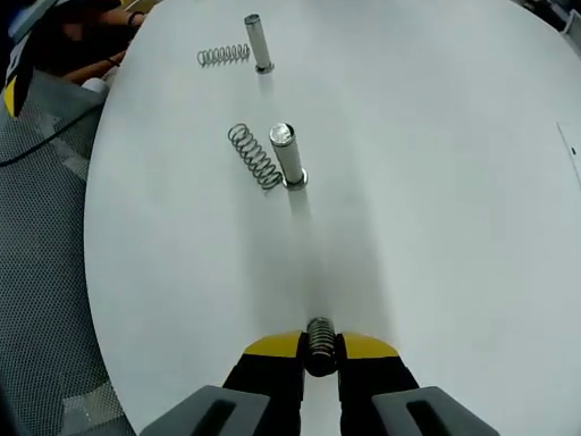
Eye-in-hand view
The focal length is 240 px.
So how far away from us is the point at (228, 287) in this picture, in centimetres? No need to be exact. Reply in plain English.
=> Seen from the camera, the point at (228, 287) lies at a depth of 15 cm.
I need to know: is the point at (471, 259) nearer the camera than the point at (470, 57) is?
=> Yes
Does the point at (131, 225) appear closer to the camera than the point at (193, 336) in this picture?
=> No
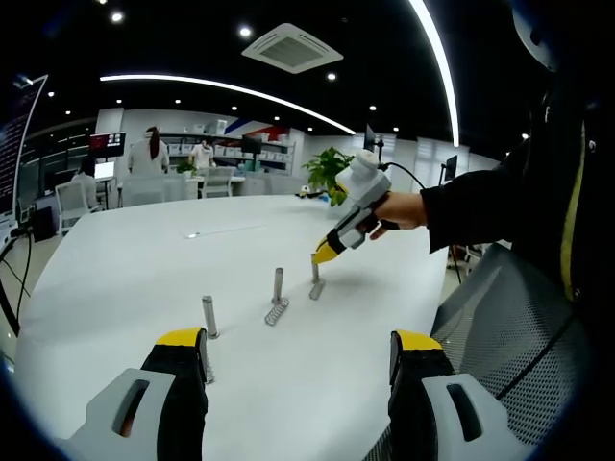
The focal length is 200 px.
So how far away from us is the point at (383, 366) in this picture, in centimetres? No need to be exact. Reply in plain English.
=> Seen from the camera, the point at (383, 366) lies at a depth of 19 cm.
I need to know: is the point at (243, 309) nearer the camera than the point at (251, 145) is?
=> Yes
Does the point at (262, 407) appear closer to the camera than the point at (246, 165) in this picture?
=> Yes
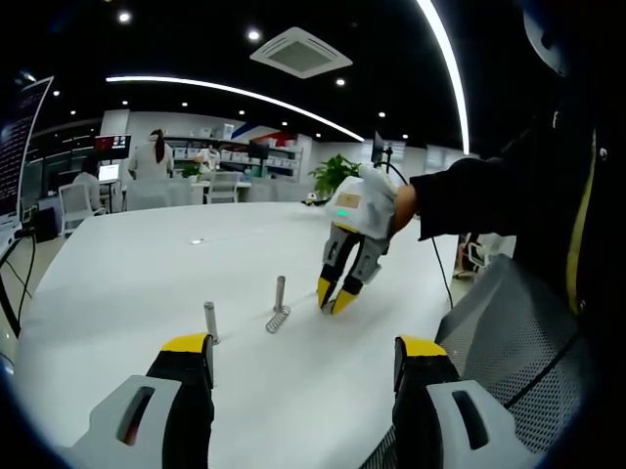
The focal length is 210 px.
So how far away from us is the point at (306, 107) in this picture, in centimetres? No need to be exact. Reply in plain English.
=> Seen from the camera, the point at (306, 107) lies at a depth of 427 cm.
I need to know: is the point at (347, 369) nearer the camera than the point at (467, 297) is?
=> Yes
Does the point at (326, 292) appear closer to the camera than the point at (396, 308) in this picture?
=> Yes
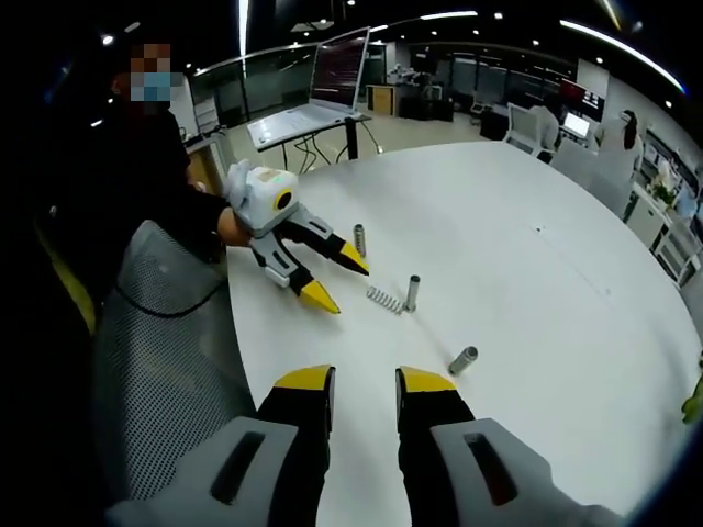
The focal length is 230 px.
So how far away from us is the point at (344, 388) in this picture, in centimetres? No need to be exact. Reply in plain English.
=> Seen from the camera, the point at (344, 388) lies at a depth of 23 cm.
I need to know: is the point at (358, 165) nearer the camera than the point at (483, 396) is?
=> No
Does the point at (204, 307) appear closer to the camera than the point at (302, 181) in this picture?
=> Yes
